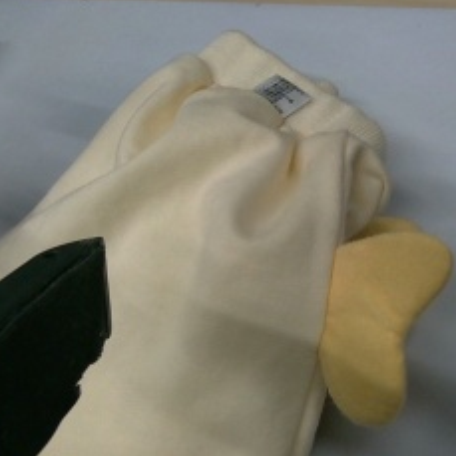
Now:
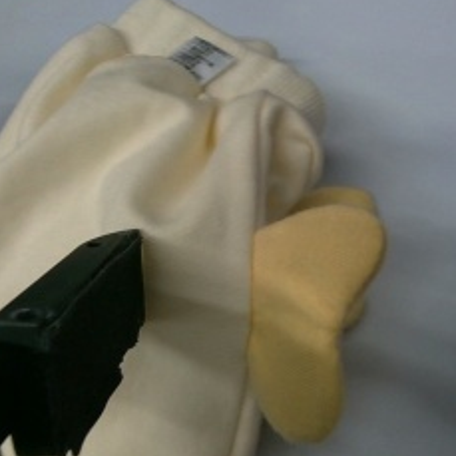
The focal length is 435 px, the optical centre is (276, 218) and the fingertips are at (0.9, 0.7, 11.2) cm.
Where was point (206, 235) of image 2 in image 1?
[295, 247]
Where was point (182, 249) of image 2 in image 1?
[272, 257]
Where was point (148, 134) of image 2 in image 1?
[244, 157]
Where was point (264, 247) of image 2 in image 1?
[345, 260]
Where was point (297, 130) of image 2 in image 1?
[374, 167]
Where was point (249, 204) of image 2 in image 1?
[335, 224]
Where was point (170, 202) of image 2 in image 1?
[263, 217]
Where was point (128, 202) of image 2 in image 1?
[230, 213]
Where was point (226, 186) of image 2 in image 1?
[316, 207]
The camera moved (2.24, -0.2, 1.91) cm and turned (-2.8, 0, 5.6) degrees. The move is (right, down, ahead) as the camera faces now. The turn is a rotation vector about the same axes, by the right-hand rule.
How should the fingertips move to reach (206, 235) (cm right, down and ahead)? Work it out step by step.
Match in image 1: (295, 247)
Lens distortion: small
Corrected for the turn = (295, 247) rotated by (2.8, 0, -5.6) degrees = (297, 224)
Parallax in x = 297 - 206 = 91 px
Pixels from centre = 297 - 276 = 21 px
Depth = (focal length * move right - pixels from centre * move ahead) / parallax = (435 * 2.24 - 21 * 1.91) / 91 = (974.4 - 40.11) / 91 = 934.29 / 91 = 10.3 cm
Right of the camera = (x - centre x) * depth / focal length = (206 - 276) * 10.3 / 435 = -1.7 cm
Down from the camera = (y - centre y) * depth / focal length = (235 - 218) * 10.3 / 435 = 0.4 cm
Offset = (right, down, depth) - fingertips = (-1.7, 0.4, 10.3) - (0.9, 0.7, 11.2) = (-2.6, -0.3, -0.9) cm
If I closed now, would that point be between the fingertips? maybe
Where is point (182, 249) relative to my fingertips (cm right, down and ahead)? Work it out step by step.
Match in image 1: (272, 257)
Lens distortion: small
Corrected for the turn = (272, 257) rotated by (2.8, 0, -5.6) degrees = (275, 236)
Parallax in x = 275 - 182 = 93 px
Pixels from centre = 275 - 276 = -1 px
Depth = (focal length * move right - pixels from centre * move ahead) / parallax = (435 * 2.24 - (-1) * 1.91) / 93 = (974.4 - (-1.91)) / 93 = 976.31 / 93 = 10.5 cm
Right of the camera = (x - centre x) * depth / focal length = (182 - 276) * 10.5 / 435 = -2.3 cm
Down from the camera = (y - centre y) * depth / focal length = (249 - 218) * 10.5 / 435 = 0.7 cm
Offset = (right, down, depth) - fingertips = (-2.3, 0.7, 10.5) - (0.9, 0.7, 11.2) = (-3.2, 0.0, -0.7) cm
If I closed now, would that point be between the fingertips? maybe
